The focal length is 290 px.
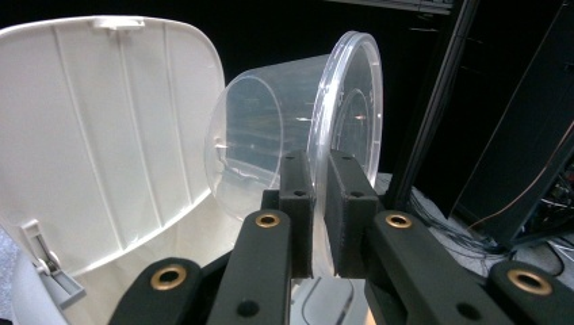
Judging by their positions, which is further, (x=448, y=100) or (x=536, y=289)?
(x=448, y=100)

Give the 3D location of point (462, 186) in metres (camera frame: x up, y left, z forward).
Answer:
(-0.108, -0.813, 1.345)

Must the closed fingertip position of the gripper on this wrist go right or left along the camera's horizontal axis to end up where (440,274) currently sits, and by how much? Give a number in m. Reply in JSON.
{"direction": "right", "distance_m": 0.020}

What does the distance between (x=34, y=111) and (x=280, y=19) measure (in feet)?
3.38

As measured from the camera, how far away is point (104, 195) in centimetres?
18.9

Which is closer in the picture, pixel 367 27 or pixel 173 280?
pixel 173 280

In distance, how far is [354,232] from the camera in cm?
7.9

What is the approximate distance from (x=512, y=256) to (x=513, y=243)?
8.7cm

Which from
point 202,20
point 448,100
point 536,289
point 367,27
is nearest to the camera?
point 536,289

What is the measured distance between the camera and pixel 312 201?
80mm

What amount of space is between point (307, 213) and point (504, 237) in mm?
1703

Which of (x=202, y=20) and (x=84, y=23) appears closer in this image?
(x=84, y=23)

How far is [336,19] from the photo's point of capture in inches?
43.13

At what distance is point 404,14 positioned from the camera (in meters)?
1.14

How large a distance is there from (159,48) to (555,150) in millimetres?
1447

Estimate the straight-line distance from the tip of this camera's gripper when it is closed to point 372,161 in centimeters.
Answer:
10.7

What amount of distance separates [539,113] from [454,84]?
0.33 m

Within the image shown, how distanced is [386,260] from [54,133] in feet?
0.57

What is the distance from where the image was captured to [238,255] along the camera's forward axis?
6.1 cm

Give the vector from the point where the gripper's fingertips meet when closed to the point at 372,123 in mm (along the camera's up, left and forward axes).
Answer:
(34, -50, 85)

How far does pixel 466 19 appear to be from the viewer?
113.1 cm

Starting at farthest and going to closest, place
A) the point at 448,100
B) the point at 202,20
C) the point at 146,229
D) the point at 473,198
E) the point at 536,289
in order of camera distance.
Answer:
the point at 473,198 > the point at 448,100 > the point at 202,20 > the point at 146,229 > the point at 536,289

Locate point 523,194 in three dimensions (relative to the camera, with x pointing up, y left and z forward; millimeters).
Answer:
(-136, -1024, 1256)

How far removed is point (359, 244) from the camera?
80 millimetres

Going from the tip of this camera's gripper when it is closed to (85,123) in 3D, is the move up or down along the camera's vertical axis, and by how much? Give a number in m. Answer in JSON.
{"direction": "up", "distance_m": 0.031}

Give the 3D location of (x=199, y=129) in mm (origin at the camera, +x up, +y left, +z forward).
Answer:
(28, 72, 246)

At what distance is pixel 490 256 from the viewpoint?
1.44 meters
